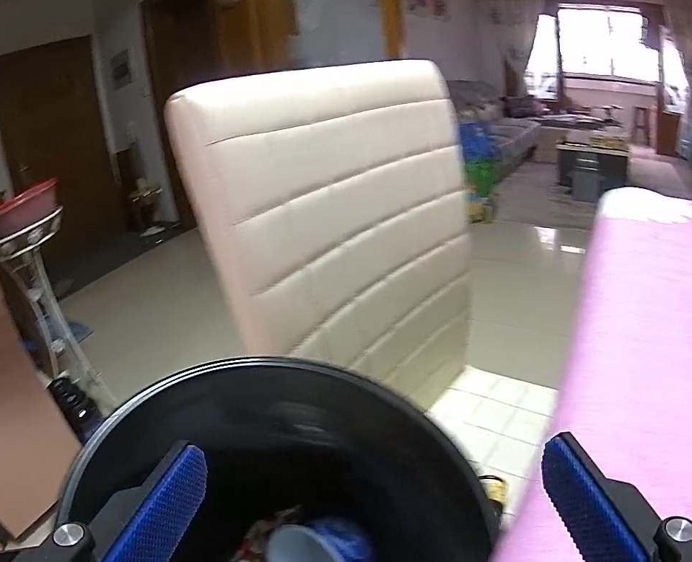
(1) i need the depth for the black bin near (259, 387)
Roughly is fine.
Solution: Roughly 0.25 metres
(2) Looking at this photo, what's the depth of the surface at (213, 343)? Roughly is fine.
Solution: Roughly 1.88 metres
